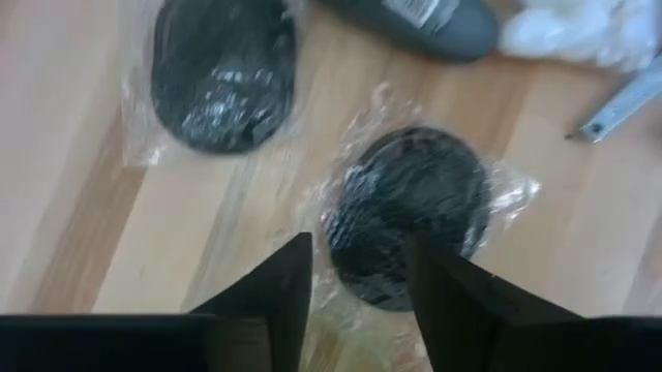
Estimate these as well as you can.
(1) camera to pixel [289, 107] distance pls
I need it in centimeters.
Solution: About 17.4 centimeters.
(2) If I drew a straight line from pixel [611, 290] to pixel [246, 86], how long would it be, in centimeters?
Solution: Straight line: 21.5 centimeters.
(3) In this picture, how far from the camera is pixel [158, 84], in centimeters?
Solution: It's 16.8 centimeters away.
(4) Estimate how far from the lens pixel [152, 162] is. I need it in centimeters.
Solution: Roughly 17.5 centimeters from the viewpoint.
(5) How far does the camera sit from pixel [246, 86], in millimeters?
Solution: Looks like 165 millimeters.
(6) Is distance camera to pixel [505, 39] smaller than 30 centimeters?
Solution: Yes.
